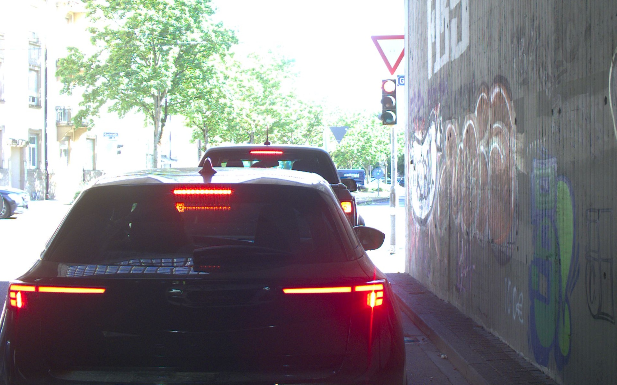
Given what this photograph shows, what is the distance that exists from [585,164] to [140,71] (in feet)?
160

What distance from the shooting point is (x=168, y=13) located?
5525cm

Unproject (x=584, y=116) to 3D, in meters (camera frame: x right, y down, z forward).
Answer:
(1.75, -0.45, 6.92)

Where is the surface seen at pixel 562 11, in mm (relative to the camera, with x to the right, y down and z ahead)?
(1716, -1184, 7389)

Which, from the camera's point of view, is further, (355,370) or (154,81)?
(154,81)

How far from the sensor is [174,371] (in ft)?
14.0

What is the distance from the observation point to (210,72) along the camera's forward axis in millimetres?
56088

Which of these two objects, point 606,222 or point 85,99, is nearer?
point 606,222

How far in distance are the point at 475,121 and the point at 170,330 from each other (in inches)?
278

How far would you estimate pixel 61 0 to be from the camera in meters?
60.9

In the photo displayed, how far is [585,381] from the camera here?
6870 mm

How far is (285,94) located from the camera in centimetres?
7809

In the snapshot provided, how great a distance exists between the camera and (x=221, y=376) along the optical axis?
170 inches

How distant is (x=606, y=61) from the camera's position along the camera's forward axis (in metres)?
6.51

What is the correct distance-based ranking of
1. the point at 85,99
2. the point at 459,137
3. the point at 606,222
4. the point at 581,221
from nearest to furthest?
the point at 606,222 → the point at 581,221 → the point at 459,137 → the point at 85,99

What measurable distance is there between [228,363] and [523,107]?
4.94 m

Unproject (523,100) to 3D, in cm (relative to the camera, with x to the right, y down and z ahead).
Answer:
(172, -69, 868)

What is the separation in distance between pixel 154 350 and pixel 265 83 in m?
61.9

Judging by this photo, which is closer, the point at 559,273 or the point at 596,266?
the point at 596,266

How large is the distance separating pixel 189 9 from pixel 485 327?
150 ft

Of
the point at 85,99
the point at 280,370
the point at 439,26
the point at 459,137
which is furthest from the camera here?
the point at 85,99

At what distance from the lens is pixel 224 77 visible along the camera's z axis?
185ft

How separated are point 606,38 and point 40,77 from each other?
2162 inches
